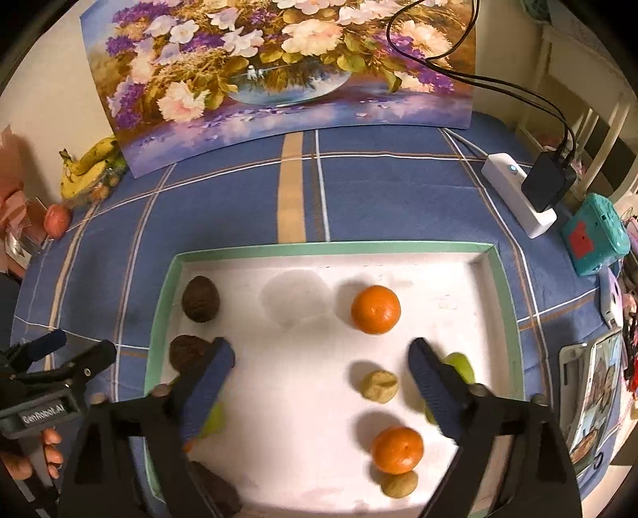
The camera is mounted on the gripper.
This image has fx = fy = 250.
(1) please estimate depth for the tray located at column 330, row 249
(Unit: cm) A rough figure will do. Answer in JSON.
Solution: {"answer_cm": 19}
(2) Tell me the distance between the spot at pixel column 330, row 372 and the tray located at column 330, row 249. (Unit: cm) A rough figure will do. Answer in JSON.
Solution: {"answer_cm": 10}
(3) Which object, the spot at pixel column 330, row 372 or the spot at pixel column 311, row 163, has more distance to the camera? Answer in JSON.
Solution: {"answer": "spot at pixel column 311, row 163"}
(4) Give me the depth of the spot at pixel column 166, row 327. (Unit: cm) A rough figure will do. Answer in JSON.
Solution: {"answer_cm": 18}
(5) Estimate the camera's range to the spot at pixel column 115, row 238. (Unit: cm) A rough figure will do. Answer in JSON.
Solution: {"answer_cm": 27}
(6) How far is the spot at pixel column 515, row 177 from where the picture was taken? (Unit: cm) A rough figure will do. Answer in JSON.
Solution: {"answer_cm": 21}
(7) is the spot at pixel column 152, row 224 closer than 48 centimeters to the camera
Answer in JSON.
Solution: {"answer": true}
